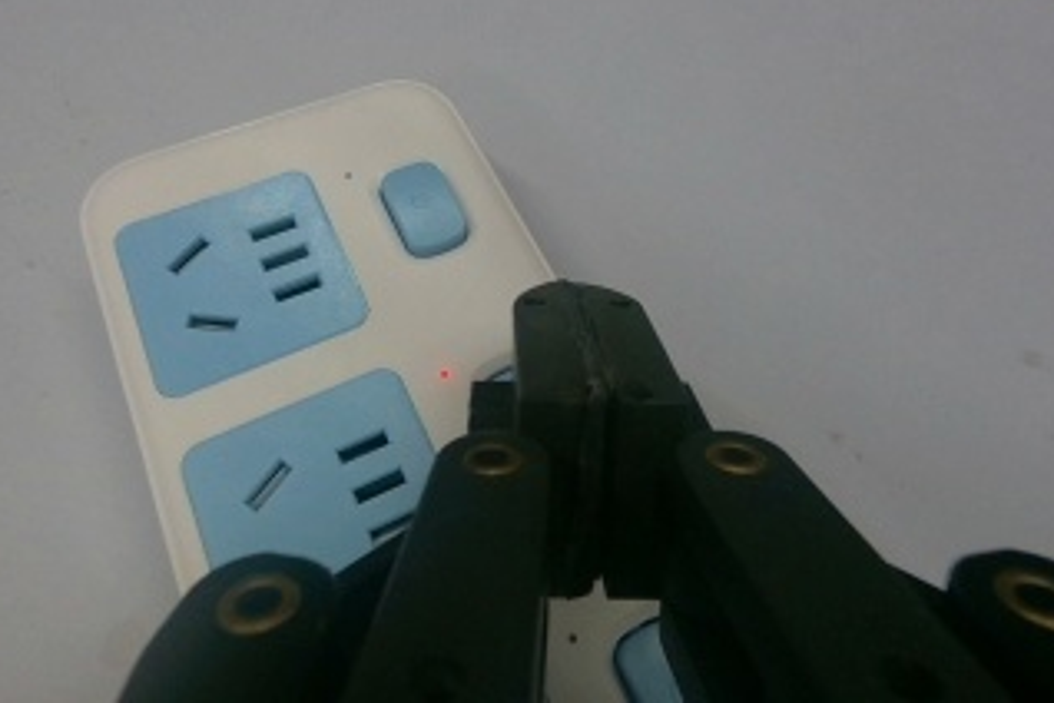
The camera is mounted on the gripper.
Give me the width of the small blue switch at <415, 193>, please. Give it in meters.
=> Approx. 0.012 meters
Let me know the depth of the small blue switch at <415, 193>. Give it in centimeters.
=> Approx. 12.6 centimeters
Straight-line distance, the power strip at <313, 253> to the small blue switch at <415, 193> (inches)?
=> Approx. 0.8 inches
